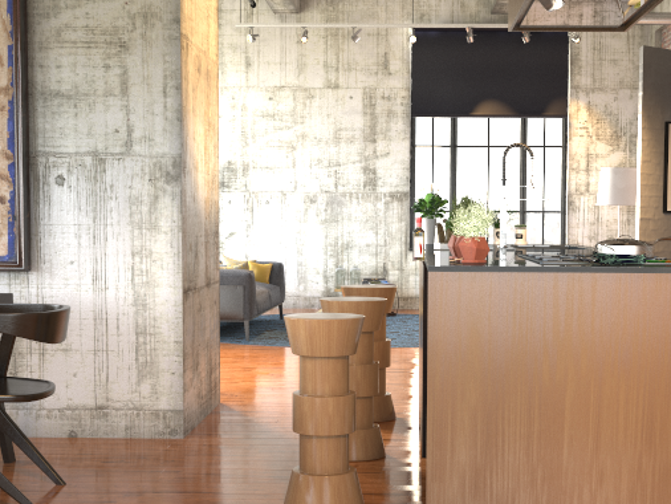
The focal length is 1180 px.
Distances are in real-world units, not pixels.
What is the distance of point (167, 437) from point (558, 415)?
351 cm

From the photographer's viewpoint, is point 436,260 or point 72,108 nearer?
point 436,260

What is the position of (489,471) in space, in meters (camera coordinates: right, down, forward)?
(0.67, 0.95, 5.02)

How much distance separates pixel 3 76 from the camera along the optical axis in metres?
7.70

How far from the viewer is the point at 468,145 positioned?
1879cm

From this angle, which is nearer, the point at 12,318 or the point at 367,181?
the point at 12,318

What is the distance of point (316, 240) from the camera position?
1887 cm

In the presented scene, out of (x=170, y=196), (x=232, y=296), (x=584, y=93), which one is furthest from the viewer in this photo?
(x=584, y=93)

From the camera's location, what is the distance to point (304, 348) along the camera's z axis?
228 inches

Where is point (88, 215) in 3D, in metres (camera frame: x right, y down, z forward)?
(-1.61, -0.23, 7.76)

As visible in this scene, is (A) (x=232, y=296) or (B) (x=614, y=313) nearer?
(B) (x=614, y=313)

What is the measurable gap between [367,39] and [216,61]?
991cm

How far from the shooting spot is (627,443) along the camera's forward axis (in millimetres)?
4973

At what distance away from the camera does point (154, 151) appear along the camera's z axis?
772 centimetres

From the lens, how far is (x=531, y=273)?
4981mm

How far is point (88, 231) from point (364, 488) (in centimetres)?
269

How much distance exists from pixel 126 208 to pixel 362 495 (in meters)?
2.69

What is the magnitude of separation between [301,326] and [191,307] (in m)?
2.43

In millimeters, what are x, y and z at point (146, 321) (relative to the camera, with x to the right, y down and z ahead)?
(-1237, 459, 7756)

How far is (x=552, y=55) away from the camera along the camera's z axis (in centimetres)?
1851

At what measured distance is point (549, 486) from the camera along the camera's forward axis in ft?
16.4

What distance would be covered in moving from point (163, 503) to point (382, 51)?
13577mm

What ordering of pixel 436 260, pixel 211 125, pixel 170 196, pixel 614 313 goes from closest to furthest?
pixel 614 313 → pixel 436 260 → pixel 170 196 → pixel 211 125
